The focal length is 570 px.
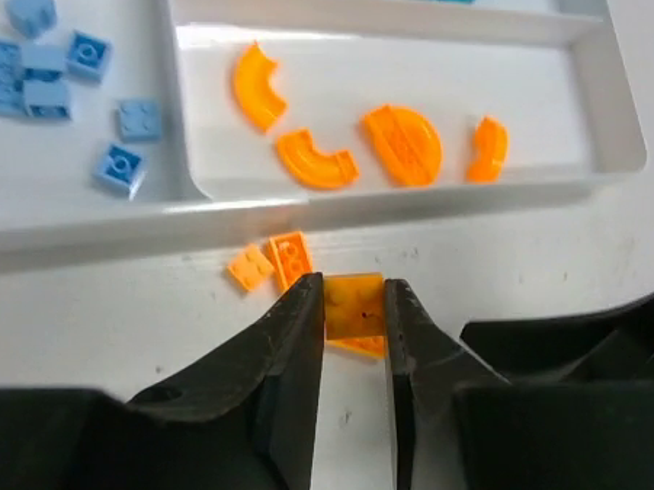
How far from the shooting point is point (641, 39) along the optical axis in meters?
0.386

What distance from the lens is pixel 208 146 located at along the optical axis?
0.880ft

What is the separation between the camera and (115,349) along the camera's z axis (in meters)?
0.244

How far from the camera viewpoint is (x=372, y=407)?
0.897ft

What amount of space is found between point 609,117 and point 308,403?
1.031ft

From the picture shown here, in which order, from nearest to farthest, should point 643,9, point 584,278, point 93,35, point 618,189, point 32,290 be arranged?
point 32,290
point 93,35
point 584,278
point 618,189
point 643,9

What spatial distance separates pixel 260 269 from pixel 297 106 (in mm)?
86

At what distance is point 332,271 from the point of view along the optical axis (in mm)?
280

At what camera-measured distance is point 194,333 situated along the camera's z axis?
255mm

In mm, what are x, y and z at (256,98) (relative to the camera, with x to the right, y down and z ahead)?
(-33, -70, 272)

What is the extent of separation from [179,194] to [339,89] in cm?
9.9

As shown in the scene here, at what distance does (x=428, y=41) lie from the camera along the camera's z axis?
0.321 m

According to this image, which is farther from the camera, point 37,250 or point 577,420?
point 37,250

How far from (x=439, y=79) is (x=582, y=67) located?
11.1cm

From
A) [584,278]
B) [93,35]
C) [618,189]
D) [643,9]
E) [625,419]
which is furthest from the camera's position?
[643,9]

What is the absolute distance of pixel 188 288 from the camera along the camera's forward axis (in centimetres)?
25.7

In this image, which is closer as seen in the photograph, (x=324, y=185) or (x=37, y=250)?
(x=37, y=250)

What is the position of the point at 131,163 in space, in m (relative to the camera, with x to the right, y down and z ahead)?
(-0.084, -0.035, 0.253)

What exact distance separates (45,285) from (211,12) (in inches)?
5.57

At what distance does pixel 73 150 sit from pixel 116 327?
3.05 inches

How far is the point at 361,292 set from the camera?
0.508 feet

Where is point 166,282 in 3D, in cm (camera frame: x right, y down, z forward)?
(-6.9, 1.6, 25.5)

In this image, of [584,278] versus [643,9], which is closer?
[584,278]
